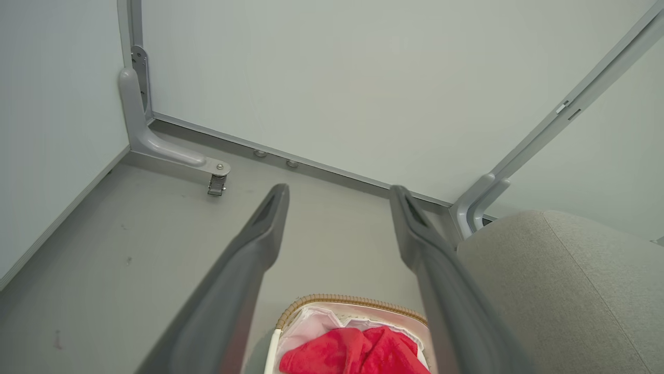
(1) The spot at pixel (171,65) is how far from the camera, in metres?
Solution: 0.543 metres
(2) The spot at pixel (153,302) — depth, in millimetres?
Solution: 427 millimetres
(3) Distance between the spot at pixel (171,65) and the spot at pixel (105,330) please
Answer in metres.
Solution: 0.515 metres
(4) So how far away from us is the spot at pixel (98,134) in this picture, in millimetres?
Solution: 421 millimetres
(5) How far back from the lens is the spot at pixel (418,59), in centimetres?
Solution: 53.5 centimetres
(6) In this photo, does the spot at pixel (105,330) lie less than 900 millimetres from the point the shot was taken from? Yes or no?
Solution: yes
